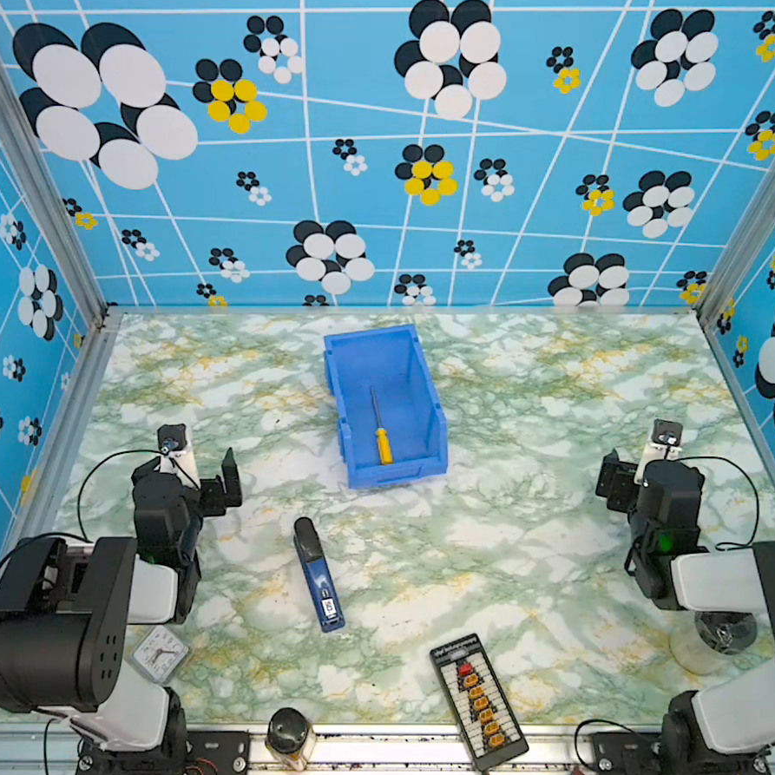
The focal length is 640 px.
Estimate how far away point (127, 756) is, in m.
0.64
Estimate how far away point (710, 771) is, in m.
0.68
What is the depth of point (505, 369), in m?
1.14
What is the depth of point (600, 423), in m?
1.07
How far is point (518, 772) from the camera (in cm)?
76.2
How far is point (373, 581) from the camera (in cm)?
89.5
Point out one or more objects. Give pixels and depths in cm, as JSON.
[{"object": "small dark glass jar", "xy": [289, 733], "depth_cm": 67.8}]
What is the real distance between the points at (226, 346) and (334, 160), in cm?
38.7
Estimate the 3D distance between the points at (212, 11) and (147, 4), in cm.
8.5
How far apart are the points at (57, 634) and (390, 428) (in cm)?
64.7
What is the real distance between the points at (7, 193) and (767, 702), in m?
1.14
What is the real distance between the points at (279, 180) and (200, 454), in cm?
46.9
